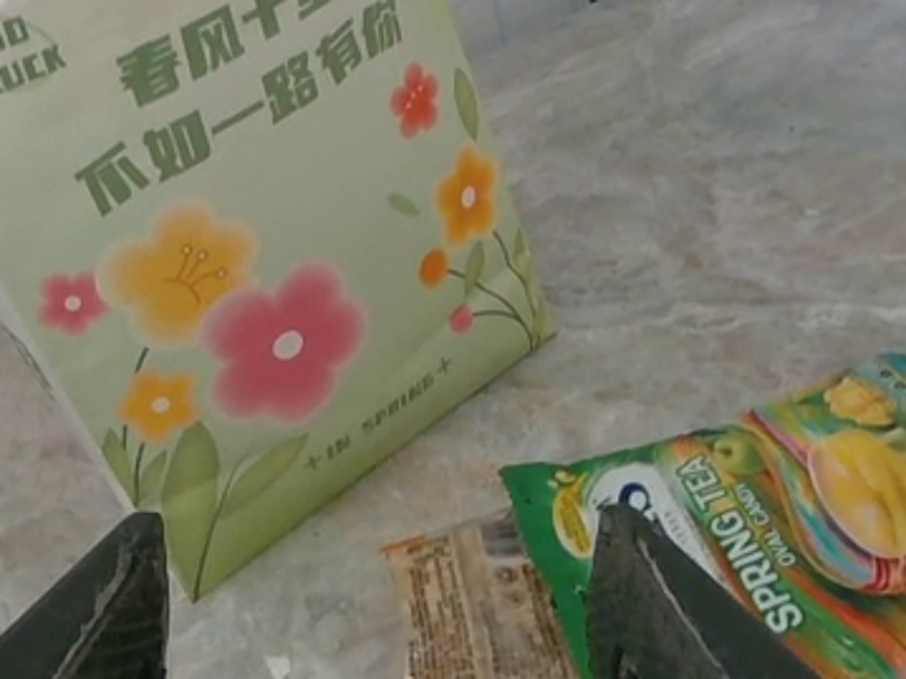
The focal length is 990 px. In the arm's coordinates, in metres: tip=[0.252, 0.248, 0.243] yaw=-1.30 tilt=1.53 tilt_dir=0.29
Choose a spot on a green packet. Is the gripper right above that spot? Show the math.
Green packet: at (730, 541)
Spot straight below the gripper: below the image
Offset right in the image ≈ 0.058 m
Offset up in the image ≈ 0.163 m
Image right, in the arm's axes = (cos(yaw), sin(yaw)) = (cos(-1.30), sin(-1.30)) = (0.267, -0.964)
Image up, in the arm's axes = (-sin(yaw), cos(yaw)) = (0.964, 0.267)
Move = offset right × image right + offset up × image up = 0.058 × (0.267, -0.964) + 0.163 × (0.964, 0.267) = (0.173, -0.012) m
New position = tip + move = (0.252, 0.248) + (0.173, -0.012) = (0.425, 0.236) m
Distance to move = √(0.173² + (-0.012)²) = 0.173 m
Lined up (within 0.02 m)? 0.173 ≥ 0.02, so no
